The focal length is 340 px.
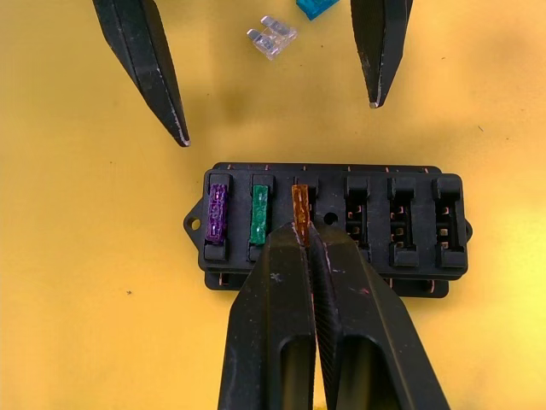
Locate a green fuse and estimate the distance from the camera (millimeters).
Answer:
[258,218], 110 millimeters

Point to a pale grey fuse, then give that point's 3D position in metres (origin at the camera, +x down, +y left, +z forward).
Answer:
(271,38), at (-0.079, 0.001, 0.157)

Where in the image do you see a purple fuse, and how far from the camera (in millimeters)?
(217, 214), 110 millimeters

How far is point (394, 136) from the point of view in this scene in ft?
0.474

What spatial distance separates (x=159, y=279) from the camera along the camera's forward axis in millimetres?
135

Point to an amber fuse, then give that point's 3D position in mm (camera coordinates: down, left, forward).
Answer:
[299, 214], at (3, -8, 104)

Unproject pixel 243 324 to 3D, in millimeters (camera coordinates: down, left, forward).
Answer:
(22, 6, 61)

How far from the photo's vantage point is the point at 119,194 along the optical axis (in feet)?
0.469

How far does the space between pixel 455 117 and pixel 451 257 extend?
0.073m

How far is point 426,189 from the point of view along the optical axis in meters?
0.112

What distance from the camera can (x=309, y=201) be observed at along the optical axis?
0.113 m

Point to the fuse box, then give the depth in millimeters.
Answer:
[333,200], 112 millimeters

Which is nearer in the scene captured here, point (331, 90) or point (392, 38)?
point (392, 38)

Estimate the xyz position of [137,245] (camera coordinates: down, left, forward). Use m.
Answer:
(0.017, 0.057, 0.138)

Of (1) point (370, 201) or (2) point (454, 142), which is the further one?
(2) point (454, 142)

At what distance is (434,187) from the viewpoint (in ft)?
0.362

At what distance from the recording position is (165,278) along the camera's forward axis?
0.135 m

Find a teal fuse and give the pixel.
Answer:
[317, 8]

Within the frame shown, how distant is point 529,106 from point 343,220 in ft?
0.361

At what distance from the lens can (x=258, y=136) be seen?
0.148 metres

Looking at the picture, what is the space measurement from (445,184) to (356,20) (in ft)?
0.237

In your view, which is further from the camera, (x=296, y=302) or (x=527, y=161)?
(x=527, y=161)
